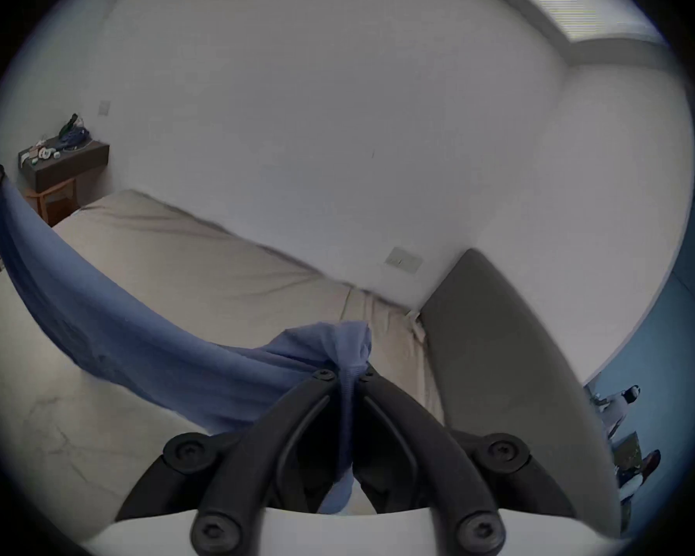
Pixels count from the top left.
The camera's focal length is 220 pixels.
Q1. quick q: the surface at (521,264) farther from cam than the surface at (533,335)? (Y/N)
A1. Y.

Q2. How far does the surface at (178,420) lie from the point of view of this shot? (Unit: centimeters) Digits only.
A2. 35.4

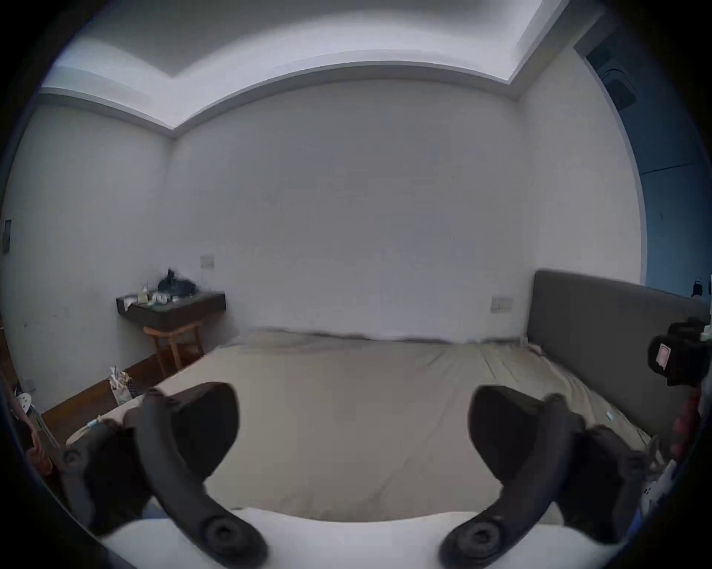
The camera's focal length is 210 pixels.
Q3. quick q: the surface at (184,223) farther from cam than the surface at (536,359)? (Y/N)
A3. Y.

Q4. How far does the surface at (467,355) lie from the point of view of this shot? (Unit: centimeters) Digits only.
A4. 104.6

